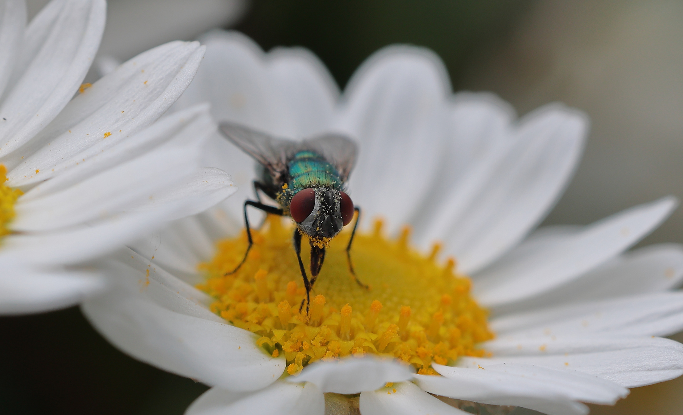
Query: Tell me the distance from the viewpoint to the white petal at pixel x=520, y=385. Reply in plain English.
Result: I'd estimate 4.0 centimetres.
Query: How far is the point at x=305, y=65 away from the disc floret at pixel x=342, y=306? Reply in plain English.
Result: Straight line: 2.5 centimetres.
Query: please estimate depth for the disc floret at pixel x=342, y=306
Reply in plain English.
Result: Somewhere near 4.8 centimetres.
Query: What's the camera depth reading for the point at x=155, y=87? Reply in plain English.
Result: Its depth is about 4.4 centimetres.
